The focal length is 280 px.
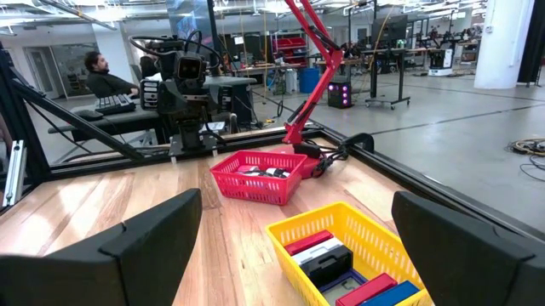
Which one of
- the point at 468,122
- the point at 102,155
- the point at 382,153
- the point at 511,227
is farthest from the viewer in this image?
the point at 468,122

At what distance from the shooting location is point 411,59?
5750 mm

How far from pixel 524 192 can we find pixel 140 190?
2608 millimetres

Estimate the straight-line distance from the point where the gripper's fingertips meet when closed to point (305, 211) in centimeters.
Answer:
35.2

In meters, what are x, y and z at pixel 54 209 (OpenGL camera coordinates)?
(-0.418, -0.105, -0.523)

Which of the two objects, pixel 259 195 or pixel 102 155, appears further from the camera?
pixel 102 155

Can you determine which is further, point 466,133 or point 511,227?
point 466,133

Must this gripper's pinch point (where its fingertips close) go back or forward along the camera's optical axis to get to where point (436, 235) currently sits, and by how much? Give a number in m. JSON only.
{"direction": "back", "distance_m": 0.027}

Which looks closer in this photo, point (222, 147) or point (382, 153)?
point (222, 147)

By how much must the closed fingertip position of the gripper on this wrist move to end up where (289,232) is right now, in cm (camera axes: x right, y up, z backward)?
(0.9, -7.5, -22.1)

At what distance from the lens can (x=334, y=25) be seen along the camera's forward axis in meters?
4.655

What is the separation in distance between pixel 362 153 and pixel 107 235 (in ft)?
2.003

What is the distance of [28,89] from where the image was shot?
596 millimetres

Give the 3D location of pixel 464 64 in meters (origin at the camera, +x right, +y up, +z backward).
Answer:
(3.920, 1.850, -5.593)

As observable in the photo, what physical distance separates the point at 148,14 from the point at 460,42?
17.943 feet

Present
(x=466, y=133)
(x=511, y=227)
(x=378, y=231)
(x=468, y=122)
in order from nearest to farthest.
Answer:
(x=378, y=231), (x=511, y=227), (x=466, y=133), (x=468, y=122)

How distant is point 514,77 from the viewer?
15.572 ft

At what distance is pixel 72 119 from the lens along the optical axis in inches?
24.95

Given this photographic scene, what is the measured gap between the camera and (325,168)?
54.9cm

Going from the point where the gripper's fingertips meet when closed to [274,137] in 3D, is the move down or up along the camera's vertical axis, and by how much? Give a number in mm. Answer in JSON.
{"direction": "up", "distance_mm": 68}

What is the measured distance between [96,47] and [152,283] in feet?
17.492

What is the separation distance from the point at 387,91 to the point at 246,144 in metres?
5.307

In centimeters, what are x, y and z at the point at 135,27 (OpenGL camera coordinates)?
(-217.1, 201.5, -434.3)

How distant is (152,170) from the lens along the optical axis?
67.2 centimetres

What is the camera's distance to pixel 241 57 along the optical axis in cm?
456.4

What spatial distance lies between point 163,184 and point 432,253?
583mm

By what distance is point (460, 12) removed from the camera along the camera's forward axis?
5048 millimetres
